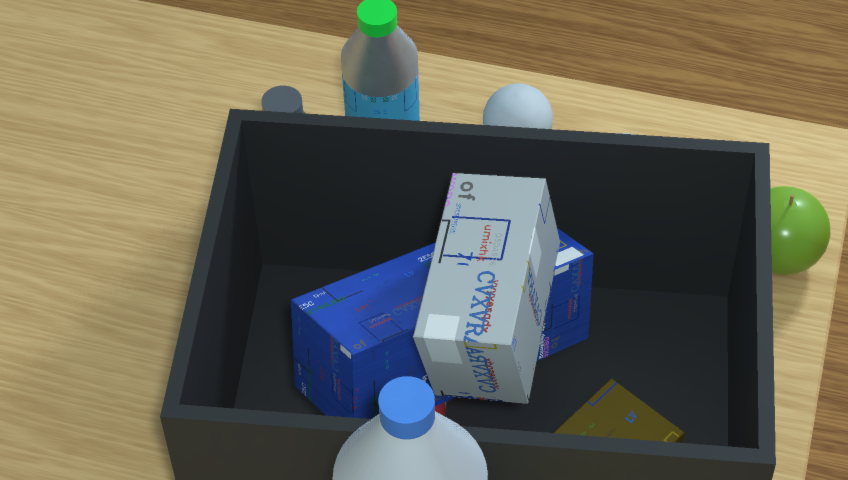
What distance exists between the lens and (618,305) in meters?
1.386

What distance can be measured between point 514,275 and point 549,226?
74 mm

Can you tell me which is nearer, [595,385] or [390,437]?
[390,437]

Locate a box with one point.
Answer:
(488,288)

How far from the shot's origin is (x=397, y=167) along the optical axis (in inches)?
51.56

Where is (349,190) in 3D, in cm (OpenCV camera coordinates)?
(-5.5, -3.6, 133.6)

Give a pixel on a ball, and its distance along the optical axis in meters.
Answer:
(518, 108), 1.445 meters

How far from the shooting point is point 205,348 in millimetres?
1212

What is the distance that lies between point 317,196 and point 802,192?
367mm

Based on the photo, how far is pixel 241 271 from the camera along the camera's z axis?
52.26 inches

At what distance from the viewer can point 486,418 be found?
4.349 ft

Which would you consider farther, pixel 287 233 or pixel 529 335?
pixel 287 233

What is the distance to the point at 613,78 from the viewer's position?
2446mm

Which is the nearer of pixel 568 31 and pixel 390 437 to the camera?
pixel 390 437

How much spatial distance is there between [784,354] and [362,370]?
0.362 meters

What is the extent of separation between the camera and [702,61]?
246.2 centimetres

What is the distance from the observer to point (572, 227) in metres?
1.343

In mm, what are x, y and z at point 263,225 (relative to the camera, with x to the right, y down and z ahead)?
(-122, -11, 1379)

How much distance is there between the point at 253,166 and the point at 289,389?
167 mm
